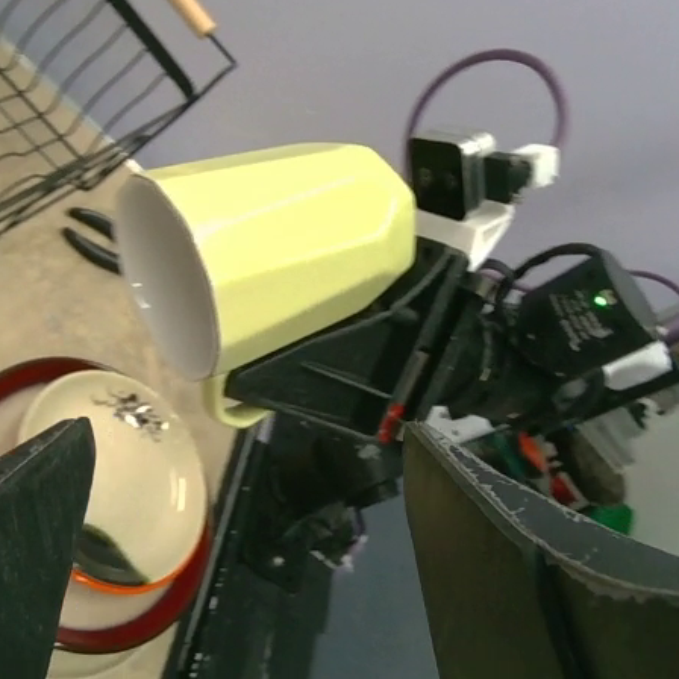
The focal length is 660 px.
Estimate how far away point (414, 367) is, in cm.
31.7
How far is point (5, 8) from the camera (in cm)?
65.5
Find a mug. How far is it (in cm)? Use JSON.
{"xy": [267, 234], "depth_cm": 23.7}
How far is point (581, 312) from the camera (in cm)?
33.1
